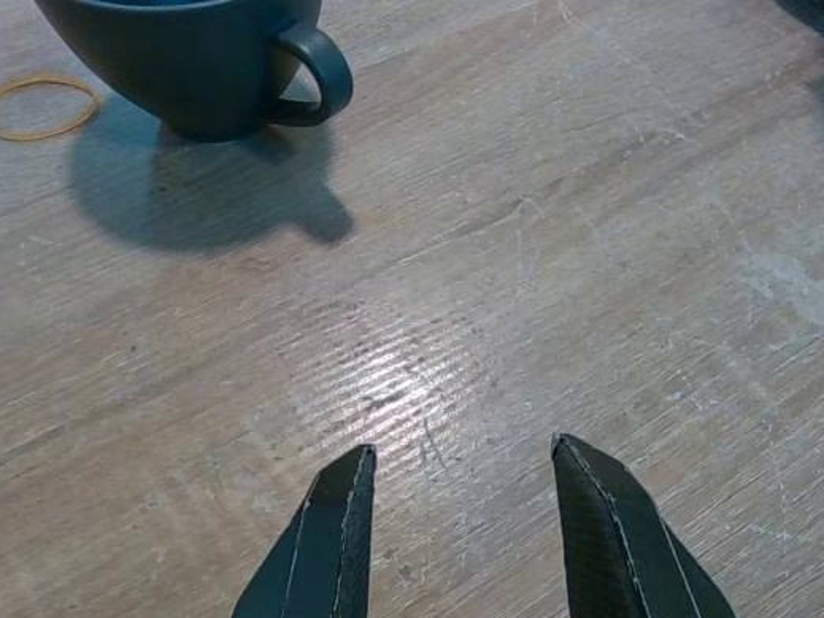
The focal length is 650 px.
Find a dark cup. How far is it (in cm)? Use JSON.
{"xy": [197, 56], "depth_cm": 18.9}
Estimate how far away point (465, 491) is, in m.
0.175
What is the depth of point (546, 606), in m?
0.161
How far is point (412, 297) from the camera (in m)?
0.206
